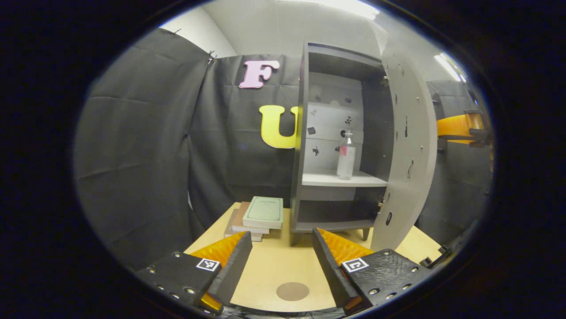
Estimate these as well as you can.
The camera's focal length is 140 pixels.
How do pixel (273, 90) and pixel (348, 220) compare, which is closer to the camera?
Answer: Pixel (348, 220).
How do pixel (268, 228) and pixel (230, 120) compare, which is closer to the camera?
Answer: Pixel (268, 228).
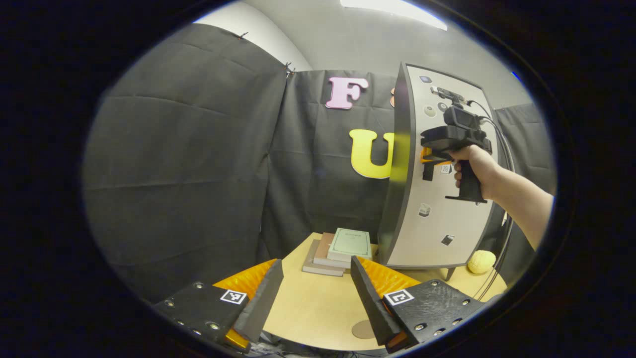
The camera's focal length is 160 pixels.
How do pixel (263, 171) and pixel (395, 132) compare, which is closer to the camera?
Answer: Pixel (395, 132).
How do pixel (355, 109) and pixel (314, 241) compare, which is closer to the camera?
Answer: Pixel (314, 241).
